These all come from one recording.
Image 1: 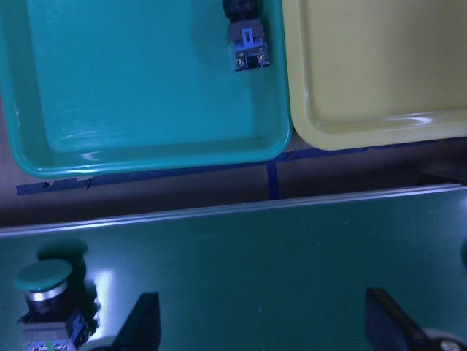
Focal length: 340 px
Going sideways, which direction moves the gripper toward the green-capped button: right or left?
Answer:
Left
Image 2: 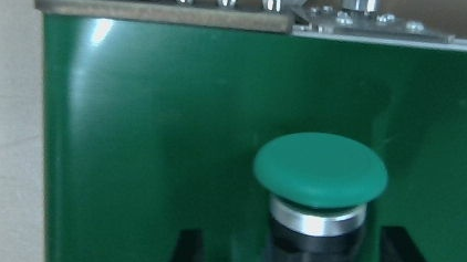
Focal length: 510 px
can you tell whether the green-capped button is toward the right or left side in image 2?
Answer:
Right
